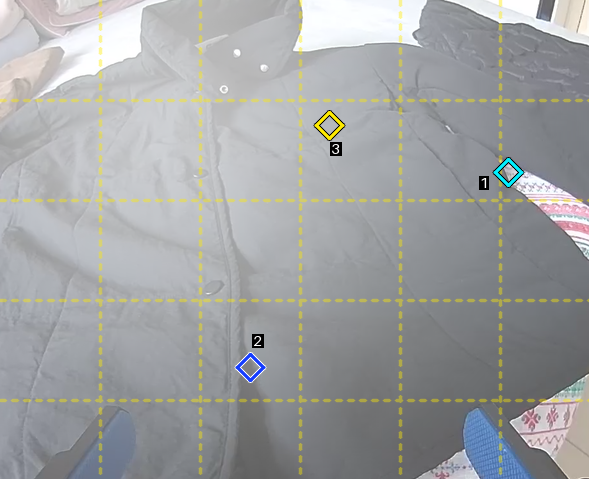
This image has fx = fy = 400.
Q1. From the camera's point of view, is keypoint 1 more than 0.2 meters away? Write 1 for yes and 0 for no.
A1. 1

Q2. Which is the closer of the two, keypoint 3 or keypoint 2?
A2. It's keypoint 2.

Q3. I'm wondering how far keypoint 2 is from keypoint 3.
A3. About 0.314 meters apart.

